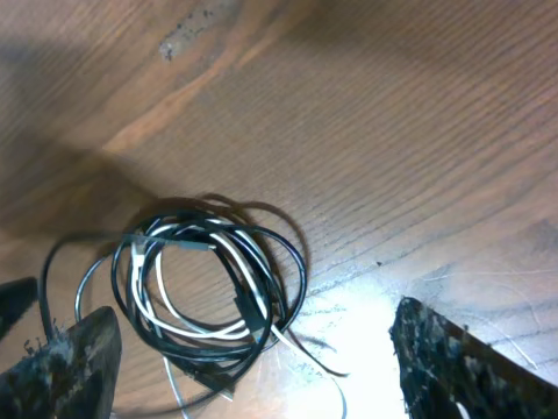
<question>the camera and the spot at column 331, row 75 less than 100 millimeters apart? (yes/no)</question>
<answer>no</answer>
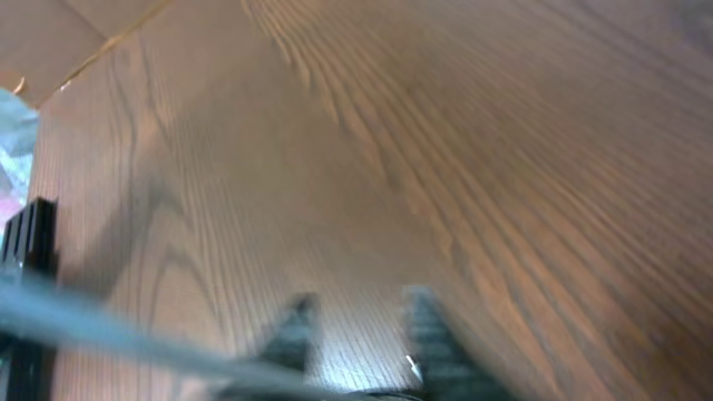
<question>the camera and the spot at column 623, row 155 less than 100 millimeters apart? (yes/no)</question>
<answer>no</answer>
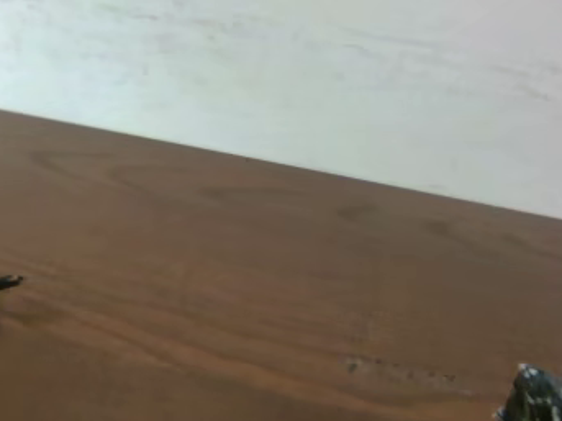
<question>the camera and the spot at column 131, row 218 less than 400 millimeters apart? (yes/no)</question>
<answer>no</answer>
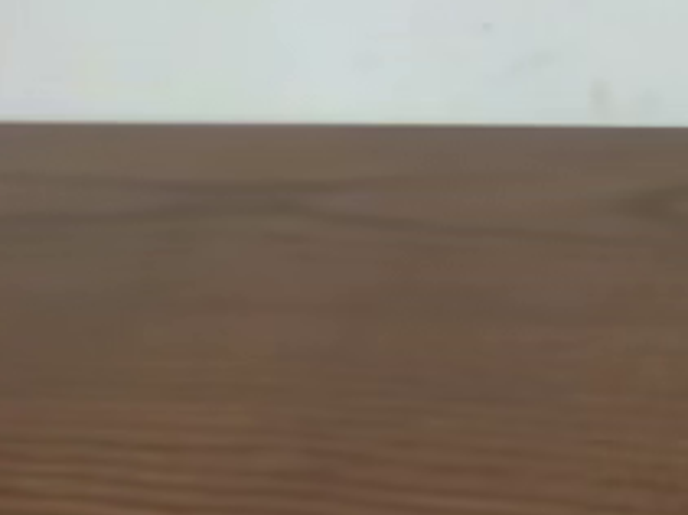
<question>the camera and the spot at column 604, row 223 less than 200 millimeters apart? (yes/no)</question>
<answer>no</answer>
